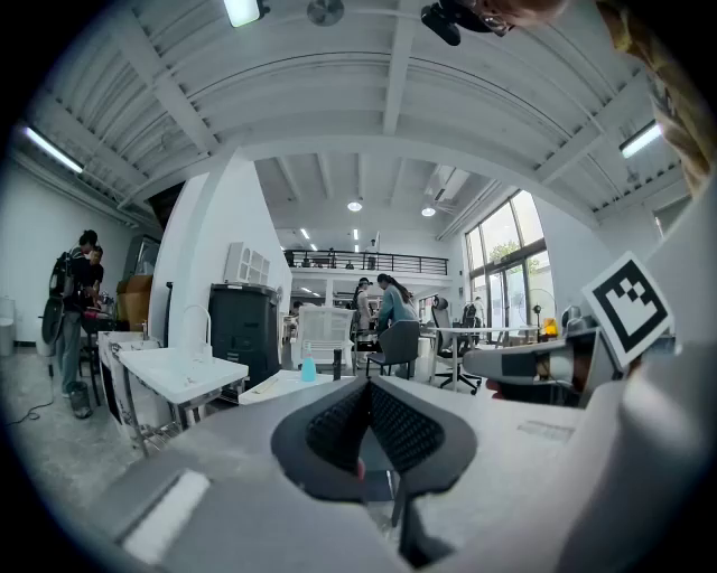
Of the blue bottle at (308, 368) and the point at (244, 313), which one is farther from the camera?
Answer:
That's the point at (244, 313).
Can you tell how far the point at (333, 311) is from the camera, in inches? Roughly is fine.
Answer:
About 52 inches.
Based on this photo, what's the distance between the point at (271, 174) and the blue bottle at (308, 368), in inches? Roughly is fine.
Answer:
roughly 261 inches
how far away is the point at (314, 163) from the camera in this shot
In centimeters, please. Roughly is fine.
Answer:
Roughly 478 centimeters.
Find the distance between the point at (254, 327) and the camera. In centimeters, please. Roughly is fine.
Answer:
It's roughly 123 centimeters from the lens.
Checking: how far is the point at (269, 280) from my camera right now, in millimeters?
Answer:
3519 millimeters from the camera.
